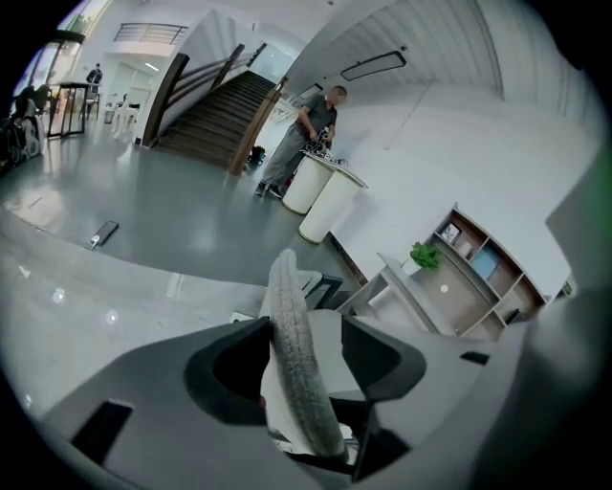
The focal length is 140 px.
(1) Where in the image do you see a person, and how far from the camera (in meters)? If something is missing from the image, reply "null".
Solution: x=306, y=135, 1.55 meters
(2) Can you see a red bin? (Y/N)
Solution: N.
